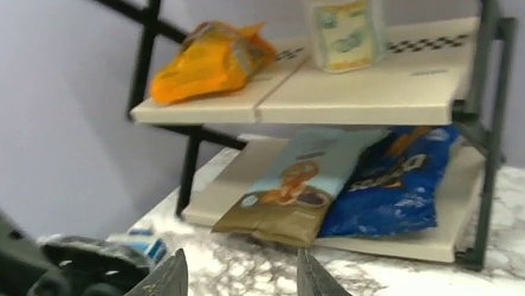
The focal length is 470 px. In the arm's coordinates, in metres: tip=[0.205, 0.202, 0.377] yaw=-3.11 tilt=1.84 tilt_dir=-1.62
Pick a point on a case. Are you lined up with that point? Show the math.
Case: pixel (85, 281)
Spot straight below the gripper: below the image
Error right in the image ≈ -0.088 m
Error up in the image ≈ 0.052 m
Image right, in the arm's axes = (cos(yaw), sin(yaw)) = (cos(-3.11), sin(-3.11)) = (-1.000, -0.032)
Image up, in the arm's axes = (-sin(yaw), cos(yaw)) = (0.032, -1.000)
Move = error right × image right + error up × image up = -0.088 × (-1.000, -0.032) + 0.052 × (0.032, -1.000) = (0.090, -0.049) m
Target = tip + move = (0.205, 0.202) + (0.090, -0.049) = (0.295, 0.153) m
Distance to move = √(0.090² + (-0.049)²) = 0.102 m
Lined up (within 0.02 m)? 0.102 ≥ 0.02, so no
